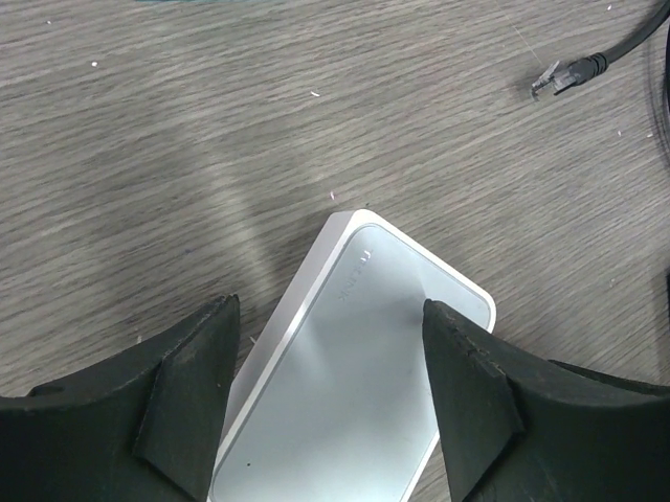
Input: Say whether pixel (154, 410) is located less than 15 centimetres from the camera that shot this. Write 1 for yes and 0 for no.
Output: 1
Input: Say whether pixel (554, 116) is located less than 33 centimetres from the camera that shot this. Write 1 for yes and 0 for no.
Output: 1
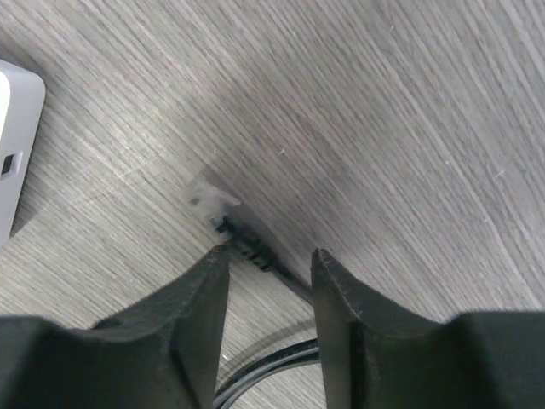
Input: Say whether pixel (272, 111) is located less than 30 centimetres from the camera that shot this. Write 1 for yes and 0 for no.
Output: 1
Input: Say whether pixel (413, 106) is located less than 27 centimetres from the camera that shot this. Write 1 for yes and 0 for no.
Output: 1
